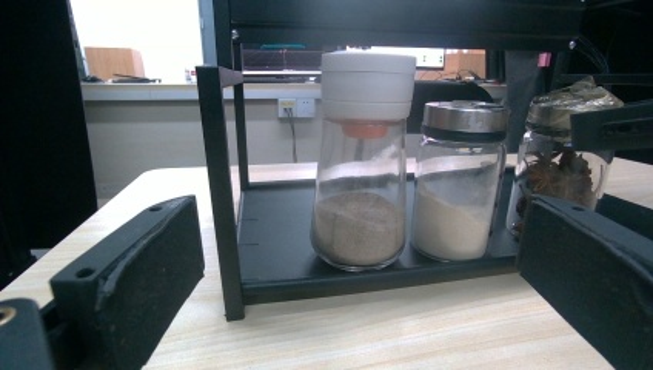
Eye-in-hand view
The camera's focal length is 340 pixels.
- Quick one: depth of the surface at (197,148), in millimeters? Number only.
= 1601
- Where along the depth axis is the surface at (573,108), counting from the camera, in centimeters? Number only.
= 27.5
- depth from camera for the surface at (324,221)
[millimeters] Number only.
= 250
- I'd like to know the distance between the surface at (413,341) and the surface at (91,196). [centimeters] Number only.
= 137.2
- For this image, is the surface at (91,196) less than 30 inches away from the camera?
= no
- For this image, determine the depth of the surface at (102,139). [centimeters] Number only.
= 149.9
